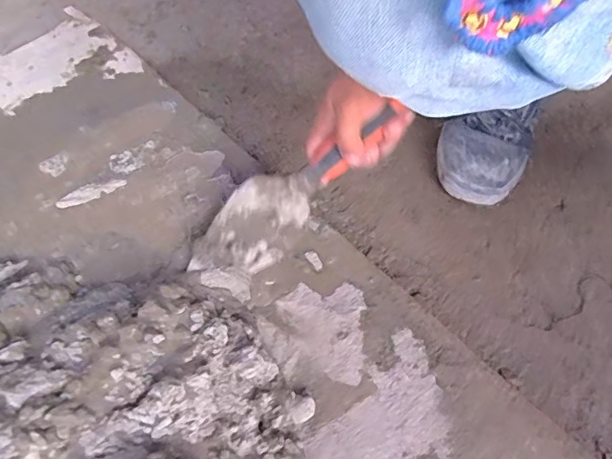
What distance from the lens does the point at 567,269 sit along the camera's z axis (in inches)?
20.93

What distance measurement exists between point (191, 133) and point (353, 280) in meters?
0.302

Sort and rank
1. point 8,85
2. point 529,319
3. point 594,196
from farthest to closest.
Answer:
point 8,85, point 594,196, point 529,319

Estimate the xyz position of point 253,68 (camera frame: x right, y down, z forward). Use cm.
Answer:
(-7.9, -24.6, 72.0)

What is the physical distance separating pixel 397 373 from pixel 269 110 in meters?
0.397

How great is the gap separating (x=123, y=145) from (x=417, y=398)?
479mm

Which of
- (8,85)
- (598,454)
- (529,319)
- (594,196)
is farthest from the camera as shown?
(8,85)

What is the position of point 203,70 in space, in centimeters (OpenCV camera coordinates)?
(-15.4, -24.0, 71.4)

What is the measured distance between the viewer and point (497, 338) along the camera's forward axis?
0.507 meters

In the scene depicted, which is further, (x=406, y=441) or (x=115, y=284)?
(x=115, y=284)

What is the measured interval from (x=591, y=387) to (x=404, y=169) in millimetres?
312

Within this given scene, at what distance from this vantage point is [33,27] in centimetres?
78.2

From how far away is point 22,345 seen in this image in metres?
0.467

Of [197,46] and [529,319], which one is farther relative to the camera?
[197,46]

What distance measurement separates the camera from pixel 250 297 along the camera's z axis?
52.9 centimetres

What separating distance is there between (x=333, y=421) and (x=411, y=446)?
76 mm

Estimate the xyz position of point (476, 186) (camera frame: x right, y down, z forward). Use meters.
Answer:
(0.195, -0.050, 0.540)

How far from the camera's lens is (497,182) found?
53.7 centimetres

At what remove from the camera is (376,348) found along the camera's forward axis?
0.499 metres

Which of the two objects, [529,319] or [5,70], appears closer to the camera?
[529,319]

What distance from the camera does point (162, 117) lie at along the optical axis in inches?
26.18

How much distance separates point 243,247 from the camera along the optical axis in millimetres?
527

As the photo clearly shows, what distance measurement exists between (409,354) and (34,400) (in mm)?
347
